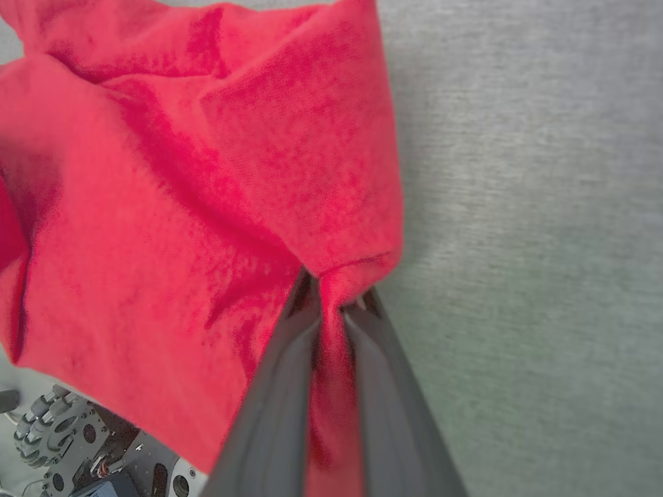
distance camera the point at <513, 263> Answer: 107mm
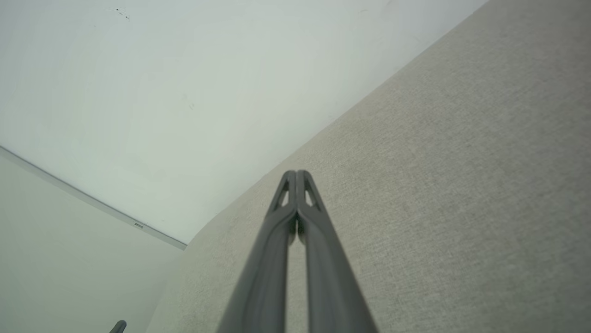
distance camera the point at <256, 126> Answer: 691mm
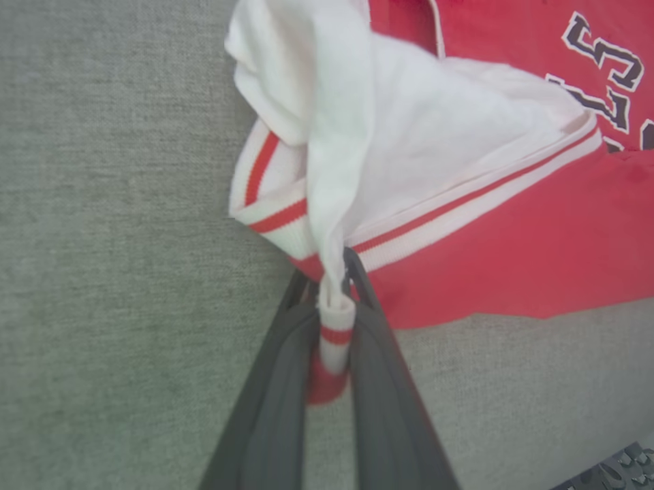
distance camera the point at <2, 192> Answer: 98mm
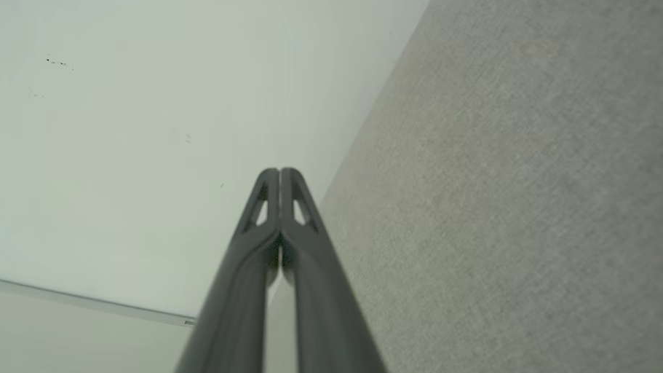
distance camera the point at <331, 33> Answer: 567mm
